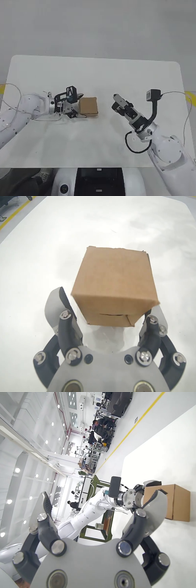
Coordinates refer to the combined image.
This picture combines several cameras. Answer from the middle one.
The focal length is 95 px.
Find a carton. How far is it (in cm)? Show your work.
Location: (115, 279)
Edges: (74, 284), (156, 290)
Span in the image = √((156 − 74)² + (290 − 284)²) = 82 px
Actual span ≈ 7.3 cm
Depth = focal length × actual span ÷ span in the image = 95 × 7.3 ÷ 82 = 8.5 cm
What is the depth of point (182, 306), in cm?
18.5
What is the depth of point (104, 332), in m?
0.16
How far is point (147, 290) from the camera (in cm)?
8.1
